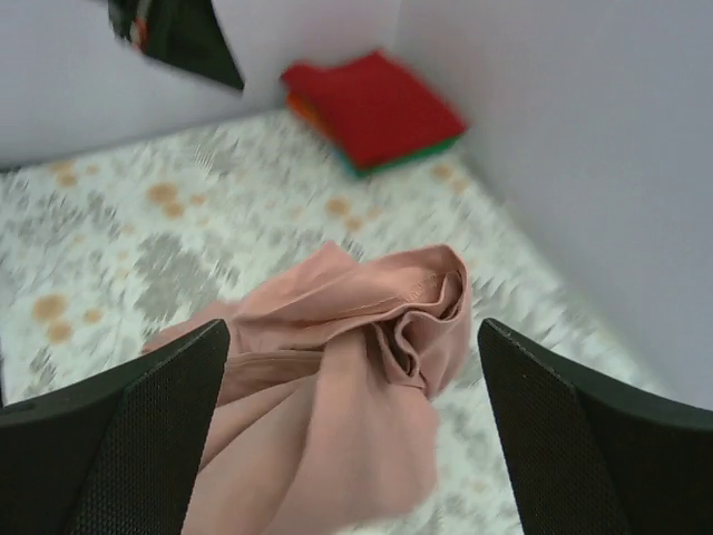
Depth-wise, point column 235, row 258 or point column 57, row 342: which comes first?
Point column 57, row 342.
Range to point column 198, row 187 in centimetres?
66.8 cm.
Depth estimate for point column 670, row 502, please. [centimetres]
6.0 cm.
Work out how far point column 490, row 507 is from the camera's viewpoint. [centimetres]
46.2 cm.
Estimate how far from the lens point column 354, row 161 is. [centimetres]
64.0 cm.
